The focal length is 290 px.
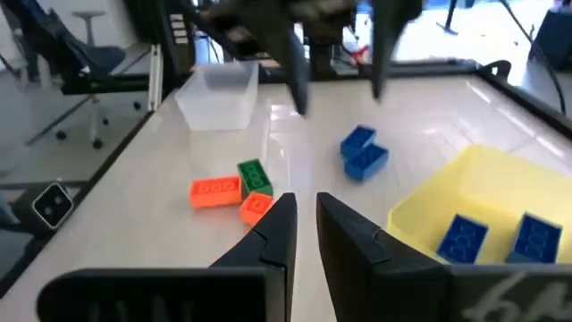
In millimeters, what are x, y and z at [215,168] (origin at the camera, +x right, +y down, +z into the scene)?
(-103, 16, 442)

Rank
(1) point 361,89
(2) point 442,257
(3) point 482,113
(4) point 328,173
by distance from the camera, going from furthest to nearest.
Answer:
(1) point 361,89 > (3) point 482,113 > (4) point 328,173 > (2) point 442,257

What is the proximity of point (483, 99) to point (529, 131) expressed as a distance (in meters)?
0.122

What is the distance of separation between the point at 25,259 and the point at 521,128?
720mm

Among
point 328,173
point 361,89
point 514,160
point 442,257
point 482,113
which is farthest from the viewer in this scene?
point 361,89

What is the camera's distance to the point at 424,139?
472 mm

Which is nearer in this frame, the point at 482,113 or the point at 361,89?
the point at 482,113

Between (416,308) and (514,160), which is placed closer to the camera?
(416,308)

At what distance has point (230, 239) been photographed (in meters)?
0.331

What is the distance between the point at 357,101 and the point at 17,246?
22.49 inches

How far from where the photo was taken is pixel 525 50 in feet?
10.005

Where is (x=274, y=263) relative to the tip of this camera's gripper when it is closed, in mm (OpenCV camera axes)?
(-12, 3, -49)

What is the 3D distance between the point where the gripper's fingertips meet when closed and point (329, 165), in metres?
0.329

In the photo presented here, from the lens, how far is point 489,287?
1.41 inches

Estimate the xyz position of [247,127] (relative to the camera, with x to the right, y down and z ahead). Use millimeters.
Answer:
(-68, -56, 537)

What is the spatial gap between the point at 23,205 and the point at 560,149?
712mm

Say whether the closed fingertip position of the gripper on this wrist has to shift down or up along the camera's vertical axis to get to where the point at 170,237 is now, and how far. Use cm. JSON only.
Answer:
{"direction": "down", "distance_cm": 7.4}

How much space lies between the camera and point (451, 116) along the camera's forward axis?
0.529 m

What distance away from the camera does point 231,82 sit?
2.157ft

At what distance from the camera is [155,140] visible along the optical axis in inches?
20.31

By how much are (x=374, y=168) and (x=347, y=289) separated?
34.3cm

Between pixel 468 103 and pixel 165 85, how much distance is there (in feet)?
2.142

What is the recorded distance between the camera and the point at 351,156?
42.7cm

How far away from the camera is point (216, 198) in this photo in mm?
361

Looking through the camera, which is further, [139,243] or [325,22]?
[139,243]

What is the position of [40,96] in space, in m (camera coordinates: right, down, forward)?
(-2.552, -0.648, 3.023)

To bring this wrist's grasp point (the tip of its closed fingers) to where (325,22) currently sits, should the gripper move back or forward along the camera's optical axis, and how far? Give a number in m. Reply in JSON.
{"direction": "forward", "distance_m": 0.098}
